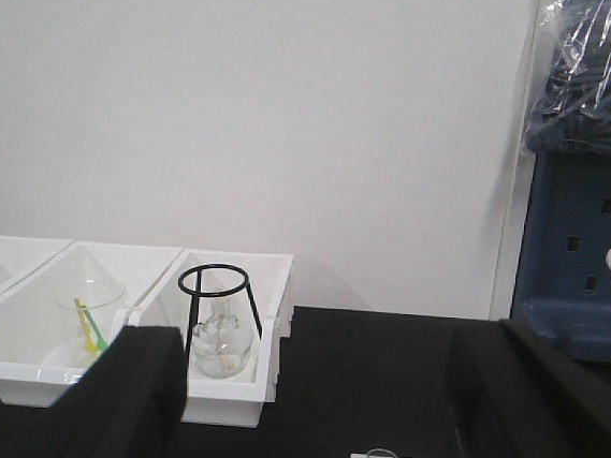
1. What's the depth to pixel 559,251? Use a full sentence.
The camera sees pixel 559,251 at a depth of 71.4 centimeters.
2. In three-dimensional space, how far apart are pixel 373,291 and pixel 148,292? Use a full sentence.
The distance from pixel 373,291 to pixel 148,292 is 33.2 centimeters.
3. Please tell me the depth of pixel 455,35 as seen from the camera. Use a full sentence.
Pixel 455,35 has a depth from the camera of 66.4 centimeters.
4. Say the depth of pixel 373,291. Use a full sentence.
Pixel 373,291 has a depth from the camera of 80.4 centimeters.
